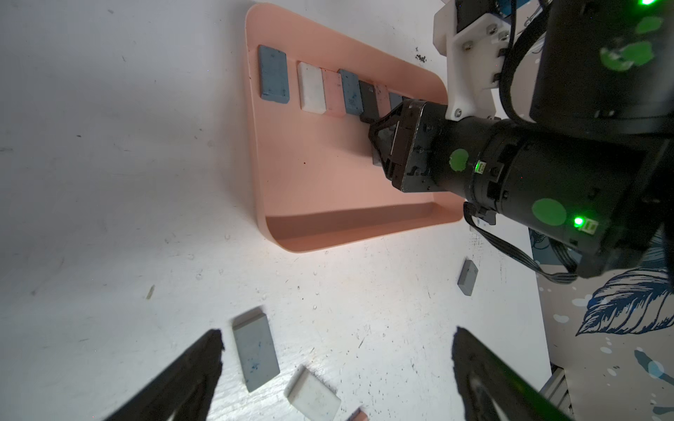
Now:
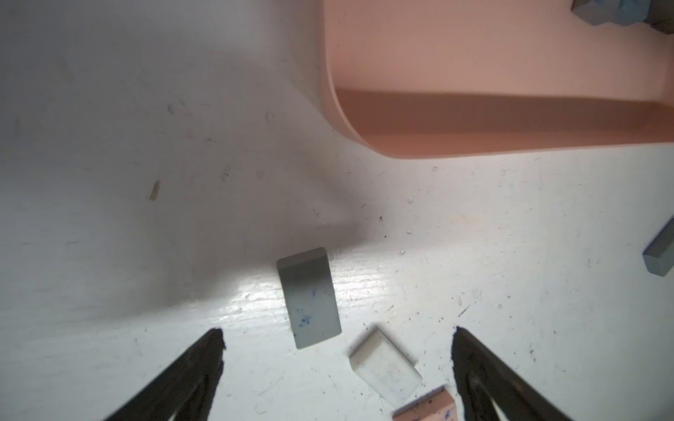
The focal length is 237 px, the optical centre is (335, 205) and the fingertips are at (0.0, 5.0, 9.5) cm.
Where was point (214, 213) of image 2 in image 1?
[190, 301]
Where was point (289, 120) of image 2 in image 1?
[239, 237]
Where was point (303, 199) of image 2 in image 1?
[248, 282]
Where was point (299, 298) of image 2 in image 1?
[249, 350]
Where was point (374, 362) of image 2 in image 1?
[305, 392]
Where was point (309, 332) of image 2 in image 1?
[257, 376]
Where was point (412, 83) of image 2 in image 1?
[306, 209]
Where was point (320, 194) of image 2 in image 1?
[259, 278]
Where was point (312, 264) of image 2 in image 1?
[257, 323]
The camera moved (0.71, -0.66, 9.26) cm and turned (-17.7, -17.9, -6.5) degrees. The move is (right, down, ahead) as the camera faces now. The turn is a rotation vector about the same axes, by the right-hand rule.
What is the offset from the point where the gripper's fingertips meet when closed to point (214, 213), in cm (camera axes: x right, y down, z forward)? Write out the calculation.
In image 1: (190, 301)
Lens distortion: small
Corrected for the turn = (190, 301) rotated by (17.7, 17.9, 6.5) degrees = (279, 206)
Disparity in x = 279 - 214 = 65 px
Pixels from centre = 279 - 335 = -56 px
Depth = (focal length × move right - pixels from centre × move ahead) / disparity = (237 × 0.71 - (-56) × 9.26) / 65 = (168.27 - (-518.56)) / 65 = 686.83 / 65 = 10.6 cm
Right of the camera = (x - centre x) × depth / focal length = (214 - 335) × 10.6 / 237 = -5.4 cm
Down from the camera = (y - centre y) × depth / focal length = (213 - 205) × 10.6 / 237 = 0.4 cm
From the fingertips = (right, down, depth) - fingertips = (-5.4, 0.4, 10.6) - (0.0, 5.0, 9.5) = (-5.4, -4.6, 1.1) cm
Would closing now pinch that exact spot? no
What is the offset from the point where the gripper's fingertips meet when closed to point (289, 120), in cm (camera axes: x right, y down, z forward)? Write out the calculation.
In image 1: (239, 237)
Lens distortion: small, but non-square pixels can throw off triangulation
Depth ≈ 10.8 cm
Right of the camera ≈ -2.1 cm
Down from the camera ≈ -3.6 cm
From the fingertips = (right, down, depth) - fingertips = (-2.1, -3.6, 10.8) - (0.0, 5.0, 9.5) = (-2.1, -8.6, 1.3) cm
Would closing now pinch that exact spot? no
